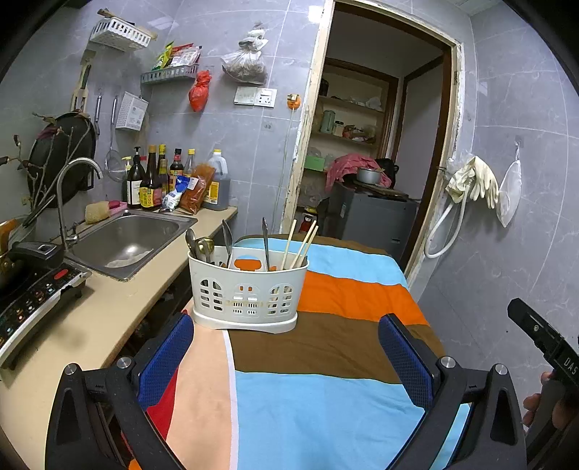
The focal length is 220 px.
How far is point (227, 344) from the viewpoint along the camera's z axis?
327 mm

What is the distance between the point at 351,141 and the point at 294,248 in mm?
1862

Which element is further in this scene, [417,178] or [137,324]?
[417,178]

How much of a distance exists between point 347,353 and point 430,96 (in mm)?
1803

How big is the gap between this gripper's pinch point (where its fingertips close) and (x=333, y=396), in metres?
0.219

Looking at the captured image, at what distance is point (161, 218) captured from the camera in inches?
28.95

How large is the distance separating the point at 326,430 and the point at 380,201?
1325 mm

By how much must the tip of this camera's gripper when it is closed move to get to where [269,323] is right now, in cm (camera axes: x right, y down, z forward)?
(-2.8, 8.5, 23.2)

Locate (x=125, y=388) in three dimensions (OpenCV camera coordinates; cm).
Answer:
(-5.6, 4.7, 5.1)

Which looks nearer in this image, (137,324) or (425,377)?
(425,377)

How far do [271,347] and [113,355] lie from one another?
10.52 inches

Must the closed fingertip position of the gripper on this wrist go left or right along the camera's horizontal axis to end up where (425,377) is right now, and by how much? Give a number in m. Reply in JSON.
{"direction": "right", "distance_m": 0.051}

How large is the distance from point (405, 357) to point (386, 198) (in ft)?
4.675

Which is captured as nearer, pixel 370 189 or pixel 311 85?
pixel 311 85

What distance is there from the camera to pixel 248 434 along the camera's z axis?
7.67 inches

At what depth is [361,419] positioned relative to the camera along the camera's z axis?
0.221 meters

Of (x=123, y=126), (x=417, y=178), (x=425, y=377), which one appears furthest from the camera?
(x=417, y=178)

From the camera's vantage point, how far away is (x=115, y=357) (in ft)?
0.816

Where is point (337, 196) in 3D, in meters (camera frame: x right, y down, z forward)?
(0.379, -0.413, 1.590)

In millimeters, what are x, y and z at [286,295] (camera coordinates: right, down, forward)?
(0, 68, 344)

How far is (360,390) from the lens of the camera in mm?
268

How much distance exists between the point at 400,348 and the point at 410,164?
185.0cm

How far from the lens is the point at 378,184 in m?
1.525

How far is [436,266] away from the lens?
1011 mm

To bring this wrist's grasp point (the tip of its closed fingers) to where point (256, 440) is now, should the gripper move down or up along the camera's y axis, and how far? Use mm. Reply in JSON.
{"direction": "down", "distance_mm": 186}

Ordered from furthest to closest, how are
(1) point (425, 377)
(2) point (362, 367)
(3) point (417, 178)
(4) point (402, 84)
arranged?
1. (4) point (402, 84)
2. (3) point (417, 178)
3. (2) point (362, 367)
4. (1) point (425, 377)

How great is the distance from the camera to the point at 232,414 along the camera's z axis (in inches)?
8.57
